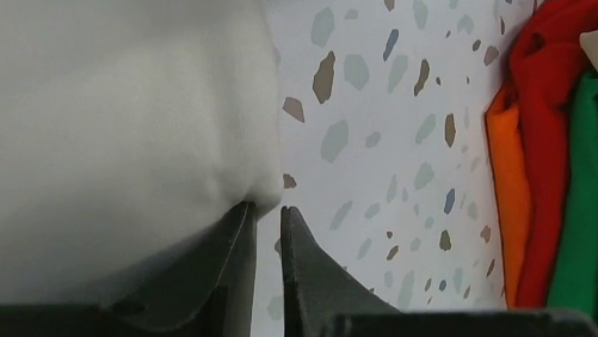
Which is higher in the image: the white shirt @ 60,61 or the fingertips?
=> The white shirt @ 60,61
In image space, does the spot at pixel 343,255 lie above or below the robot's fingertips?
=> Below
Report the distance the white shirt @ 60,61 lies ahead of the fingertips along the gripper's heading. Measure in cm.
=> Approx. 0.5 centimetres
